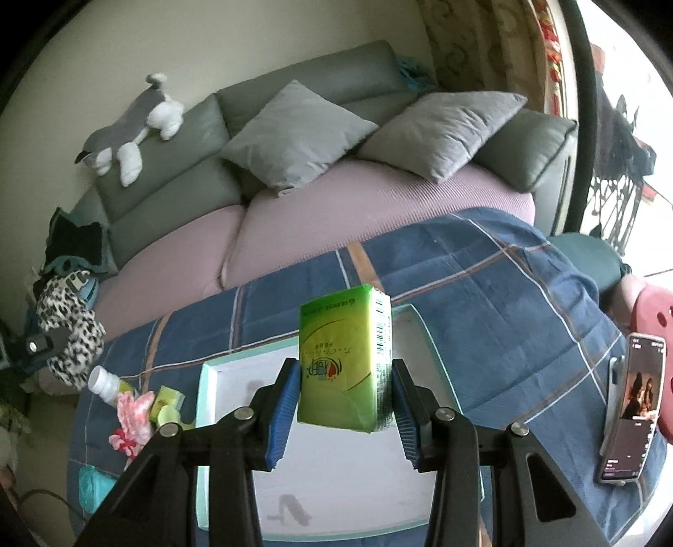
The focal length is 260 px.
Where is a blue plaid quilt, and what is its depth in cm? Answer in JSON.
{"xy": [484, 269], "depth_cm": 32.3}
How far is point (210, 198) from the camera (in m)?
0.878
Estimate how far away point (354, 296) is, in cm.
11.7
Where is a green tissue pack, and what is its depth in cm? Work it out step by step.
Position in the image: (343, 358)
Edge pixels: (299, 358), (392, 358)
Apparent size = 392 - 299 = 93 px
Actual size: about 4.3 cm
Depth = focal length * actual size / apparent size = 260 * 4.3 / 93 = 12.0 cm
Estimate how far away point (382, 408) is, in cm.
10.1
